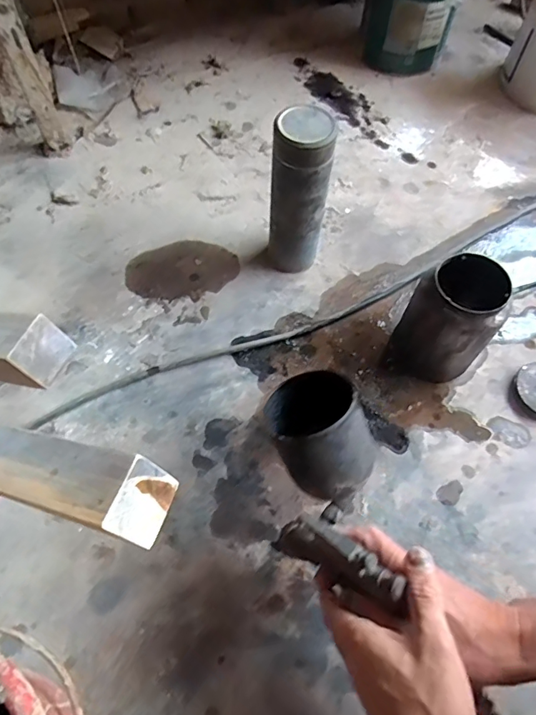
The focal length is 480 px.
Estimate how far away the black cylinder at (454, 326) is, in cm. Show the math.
Endpoints: (485, 256), (420, 380)
True size ≈ 16.5 cm
Apparent size = √((485 - 420)² + (380 - 256)²) = 140 px
Depth = focal length × true size / apparent size = 480 × 16.5 / 140 = 56.6 cm
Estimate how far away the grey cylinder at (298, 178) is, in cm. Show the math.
Endpoints: (307, 105), (298, 272)
True size ≈ 20.8 cm
Apparent size = √((307 - 298)² + (272 - 105)²) = 167 px
Depth = focal length × true size / apparent size = 480 × 20.8 / 167 = 59.8 cm
